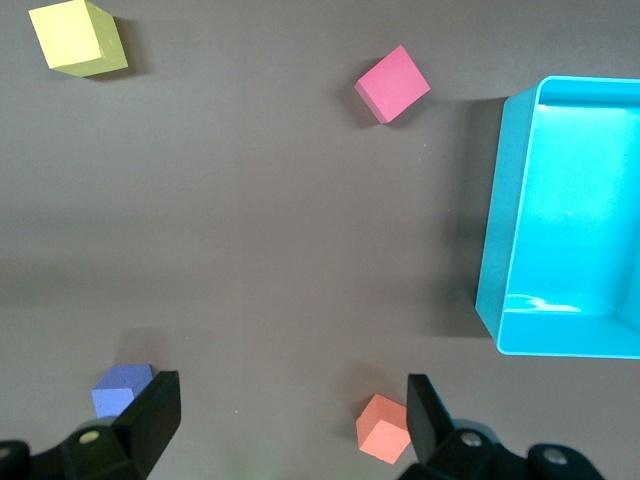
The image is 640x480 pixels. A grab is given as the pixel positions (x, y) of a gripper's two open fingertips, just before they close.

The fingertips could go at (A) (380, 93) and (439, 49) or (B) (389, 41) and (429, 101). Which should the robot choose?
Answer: B

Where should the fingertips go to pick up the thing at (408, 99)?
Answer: [[363, 110], [418, 64]]

